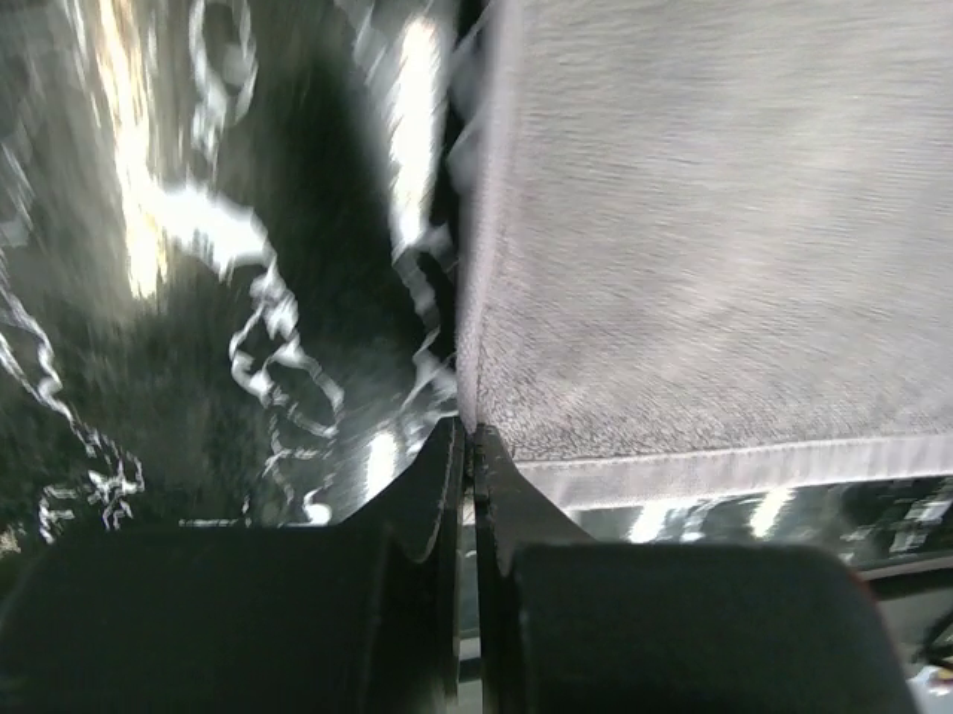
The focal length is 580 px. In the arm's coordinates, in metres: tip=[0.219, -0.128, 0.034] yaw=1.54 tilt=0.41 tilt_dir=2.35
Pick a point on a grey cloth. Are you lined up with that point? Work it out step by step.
Grey cloth: at (709, 283)
Going straight down, the gripper lands at: (446, 382)
Offset right in the picture ≈ 0.079 m
Offset up in the picture ≈ 0.024 m
Picture right, in the arm's axes = (cos(yaw), sin(yaw)) = (cos(1.54), sin(1.54)) = (0.031, 1.000)
Picture up, in the arm's axes = (-sin(yaw), cos(yaw)) = (-1.000, 0.031)
Move = offset right × picture right + offset up × picture up = 0.079 × (0.031, 1.000) + 0.024 × (-1.000, 0.031) = (-0.022, 0.080) m
New position = tip + move = (0.219, -0.128) + (-0.022, 0.080) = (0.197, -0.048) m
Distance to move = √((-0.022)² + 0.080²) = 0.083 m
Lined up (within 0.02 m)? 0.083 ≥ 0.02, so no
